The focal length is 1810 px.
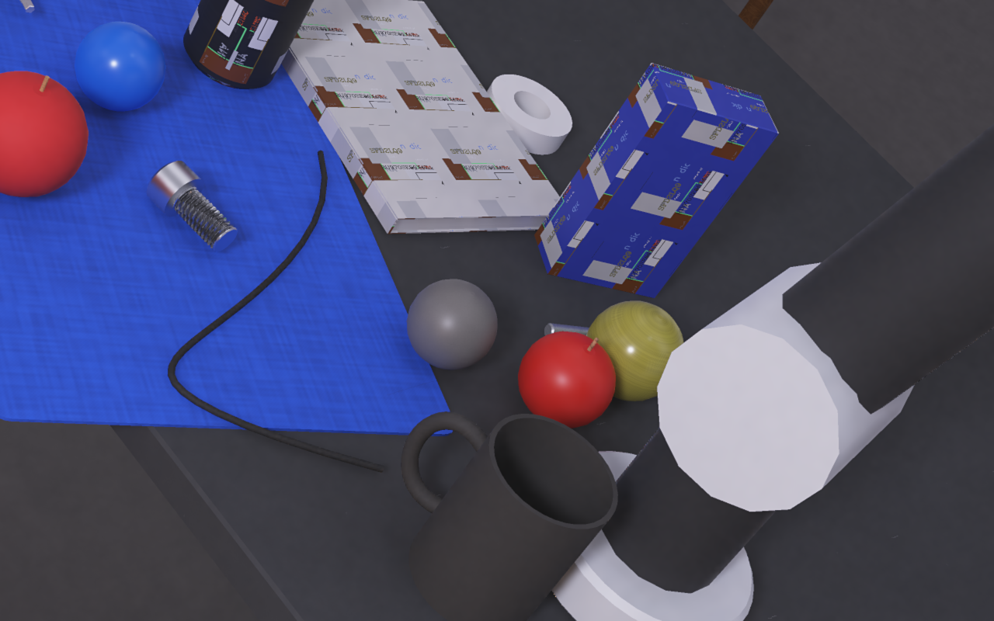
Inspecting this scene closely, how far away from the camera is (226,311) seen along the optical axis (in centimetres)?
108.4

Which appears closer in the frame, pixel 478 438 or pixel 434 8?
pixel 478 438

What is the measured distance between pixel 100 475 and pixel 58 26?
785 mm

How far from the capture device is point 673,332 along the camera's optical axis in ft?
3.88

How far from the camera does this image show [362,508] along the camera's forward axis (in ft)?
3.37

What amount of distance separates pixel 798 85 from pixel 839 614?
666 mm

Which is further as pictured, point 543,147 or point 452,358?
point 543,147

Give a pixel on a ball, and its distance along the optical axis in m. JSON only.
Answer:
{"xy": [637, 345], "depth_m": 1.170}

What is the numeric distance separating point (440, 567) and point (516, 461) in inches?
3.01

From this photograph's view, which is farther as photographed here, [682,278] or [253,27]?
[682,278]

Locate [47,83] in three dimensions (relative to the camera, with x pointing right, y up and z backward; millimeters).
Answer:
(-258, 131, -1043)

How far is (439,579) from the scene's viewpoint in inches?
38.97

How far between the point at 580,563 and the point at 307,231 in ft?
0.96

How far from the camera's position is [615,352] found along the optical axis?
3.847 feet

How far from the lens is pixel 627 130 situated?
122.0cm

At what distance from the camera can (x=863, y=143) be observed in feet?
5.49

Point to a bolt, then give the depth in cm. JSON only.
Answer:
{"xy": [189, 203], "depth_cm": 110.4}

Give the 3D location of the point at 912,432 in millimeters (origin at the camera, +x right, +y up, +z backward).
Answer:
(312, -92, -1363)

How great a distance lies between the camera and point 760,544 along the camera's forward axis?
1.18 meters
